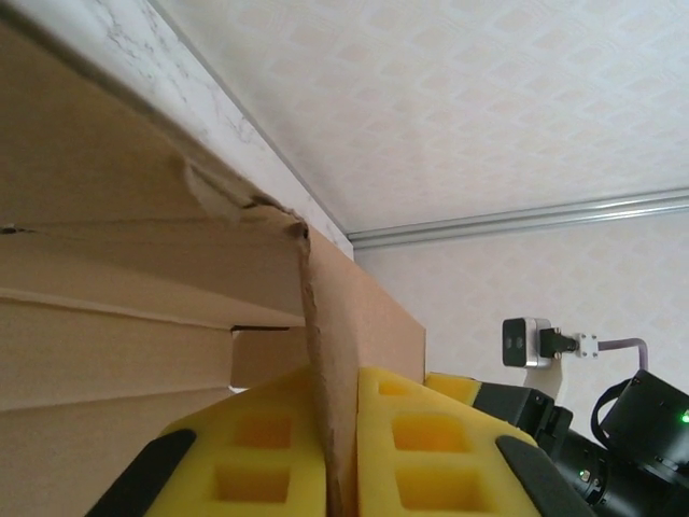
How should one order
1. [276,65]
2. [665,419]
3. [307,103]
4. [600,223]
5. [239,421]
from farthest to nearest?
[600,223]
[307,103]
[276,65]
[665,419]
[239,421]

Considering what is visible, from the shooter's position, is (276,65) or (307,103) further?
(307,103)

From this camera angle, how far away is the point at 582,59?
0.406 metres

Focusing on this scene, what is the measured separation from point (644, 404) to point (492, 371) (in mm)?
473

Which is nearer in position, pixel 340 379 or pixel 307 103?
pixel 340 379

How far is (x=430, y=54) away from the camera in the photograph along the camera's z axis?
0.398 meters

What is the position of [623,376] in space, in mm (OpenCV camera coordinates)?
(476, 203, 707)

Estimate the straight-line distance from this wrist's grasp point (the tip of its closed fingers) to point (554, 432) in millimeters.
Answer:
258

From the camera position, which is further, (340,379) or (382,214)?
(382,214)

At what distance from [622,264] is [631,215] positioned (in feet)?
0.309

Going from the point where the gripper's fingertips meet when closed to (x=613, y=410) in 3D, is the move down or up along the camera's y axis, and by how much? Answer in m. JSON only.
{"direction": "down", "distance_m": 0.091}

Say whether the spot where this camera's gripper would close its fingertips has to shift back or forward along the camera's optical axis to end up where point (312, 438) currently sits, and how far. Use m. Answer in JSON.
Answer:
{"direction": "back", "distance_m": 0.032}

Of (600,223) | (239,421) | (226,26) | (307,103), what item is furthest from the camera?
(600,223)

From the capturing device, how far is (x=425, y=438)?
0.237 ft

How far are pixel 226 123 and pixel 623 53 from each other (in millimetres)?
384

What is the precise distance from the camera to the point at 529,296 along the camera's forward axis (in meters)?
0.784

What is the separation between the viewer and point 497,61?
0.408 m

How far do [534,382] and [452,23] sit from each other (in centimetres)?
31.1

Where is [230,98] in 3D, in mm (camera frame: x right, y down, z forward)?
(-116, -163, 433)

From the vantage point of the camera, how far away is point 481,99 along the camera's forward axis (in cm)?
46.5

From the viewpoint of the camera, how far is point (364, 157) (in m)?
0.588

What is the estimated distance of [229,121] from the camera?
399 millimetres

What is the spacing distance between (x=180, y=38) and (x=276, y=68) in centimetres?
9.9

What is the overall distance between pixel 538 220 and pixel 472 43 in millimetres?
499

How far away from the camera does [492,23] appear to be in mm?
362

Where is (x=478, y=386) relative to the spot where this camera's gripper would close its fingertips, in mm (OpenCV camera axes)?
(91, 58, 191)

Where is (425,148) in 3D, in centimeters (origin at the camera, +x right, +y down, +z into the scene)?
(11.1, -14.6, 56.5)
